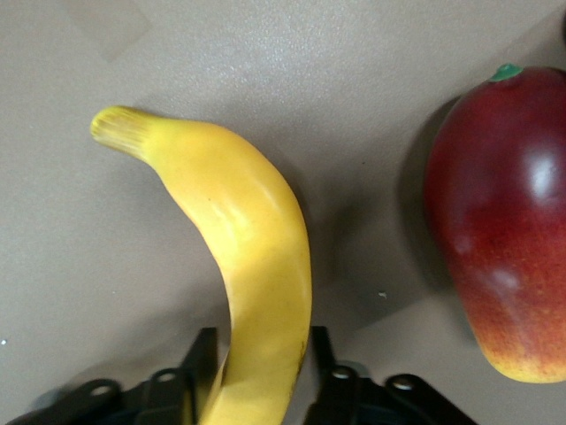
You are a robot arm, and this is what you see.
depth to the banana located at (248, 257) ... 122 mm
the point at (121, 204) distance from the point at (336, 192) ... 95 mm
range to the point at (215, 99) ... 140 mm
